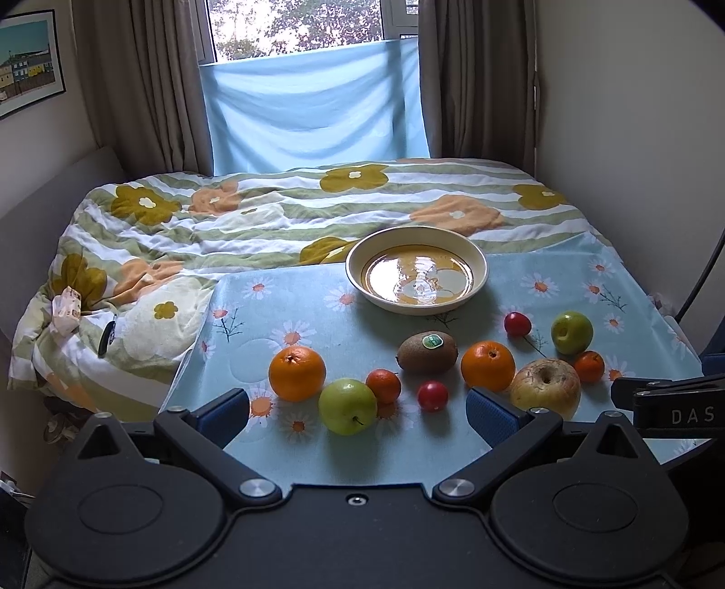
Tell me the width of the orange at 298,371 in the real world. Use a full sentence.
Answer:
A grasp on the orange at 298,371 requires a jaw opening of about 6.1 centimetres.
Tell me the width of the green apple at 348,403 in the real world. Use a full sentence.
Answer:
A grasp on the green apple at 348,403 requires a jaw opening of about 5.5 centimetres.
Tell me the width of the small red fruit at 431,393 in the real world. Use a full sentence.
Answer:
A grasp on the small red fruit at 431,393 requires a jaw opening of about 3.1 centimetres.
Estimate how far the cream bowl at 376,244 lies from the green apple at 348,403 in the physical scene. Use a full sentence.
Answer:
Taking depth into account, the green apple at 348,403 and the cream bowl at 376,244 are 30.2 centimetres apart.
